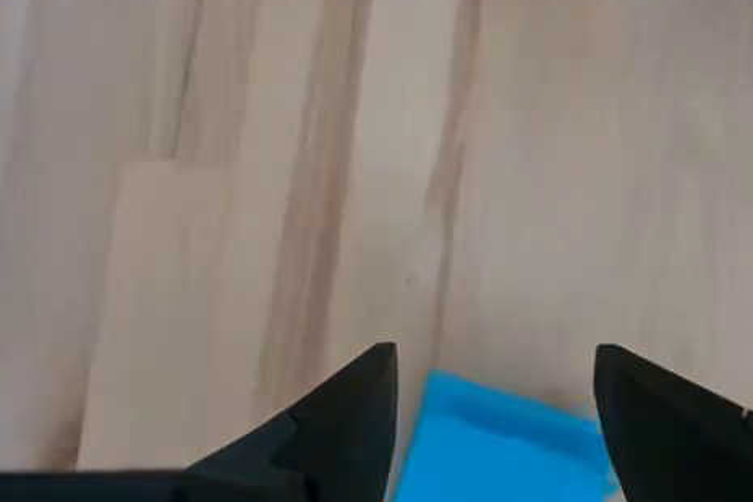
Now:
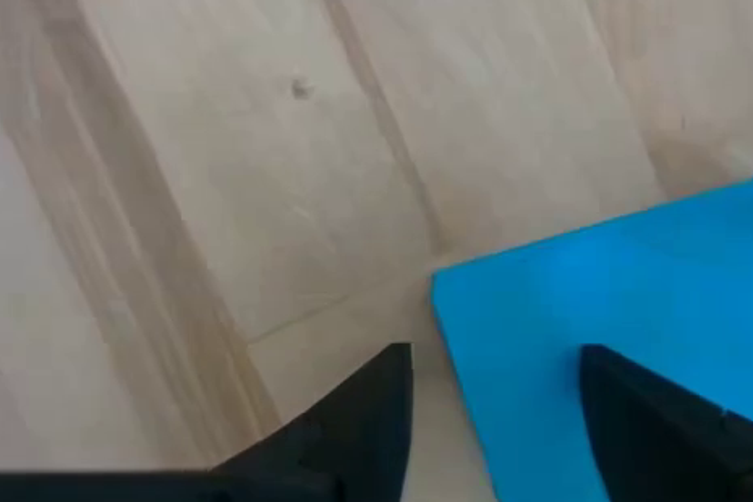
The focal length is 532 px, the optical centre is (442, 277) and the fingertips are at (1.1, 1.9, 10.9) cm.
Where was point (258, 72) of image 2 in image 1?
[397, 264]
